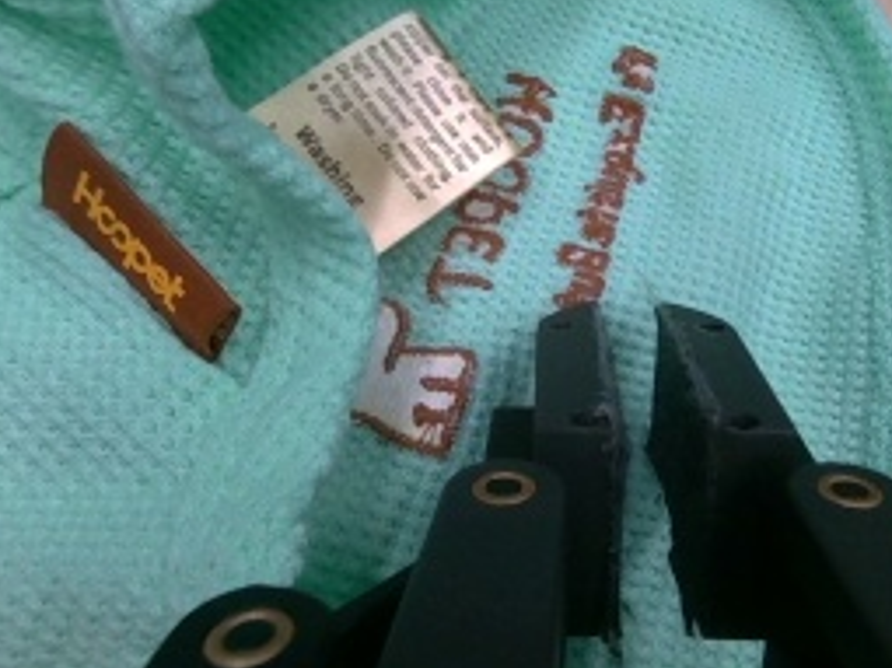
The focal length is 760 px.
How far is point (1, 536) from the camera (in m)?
0.08
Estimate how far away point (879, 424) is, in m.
0.10
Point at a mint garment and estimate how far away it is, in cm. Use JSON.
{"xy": [75, 477], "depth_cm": 8.3}
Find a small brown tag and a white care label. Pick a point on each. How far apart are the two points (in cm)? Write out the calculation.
Small brown tag: pixel (92, 197), depth ~ 8.8 cm
White care label: pixel (386, 117), depth ~ 9.5 cm
Gap in the image plane ~ 3.5 cm
Depth gap = 9.5 - 8.8 = 0.7 cm
Total distance = sqrt(gap in the image plane**2 + depth gap**2) = sqrt(3.5**2 + 0.7**2) = 3.6 cm
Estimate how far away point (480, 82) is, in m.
0.11
